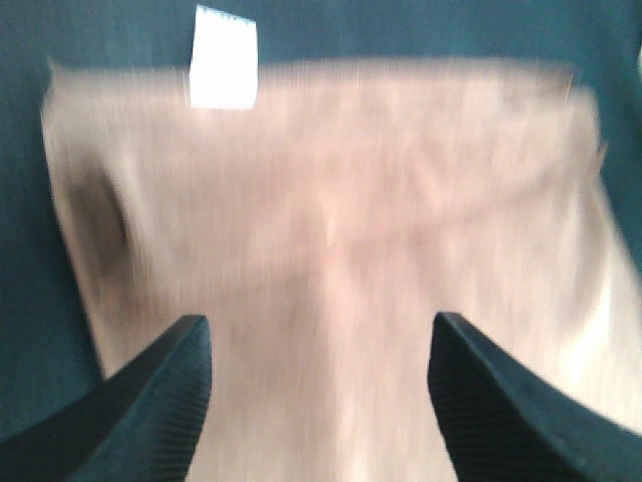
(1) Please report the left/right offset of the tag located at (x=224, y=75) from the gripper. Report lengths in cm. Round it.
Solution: left 4
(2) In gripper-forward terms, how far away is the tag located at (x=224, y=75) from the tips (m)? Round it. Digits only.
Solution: 0.12
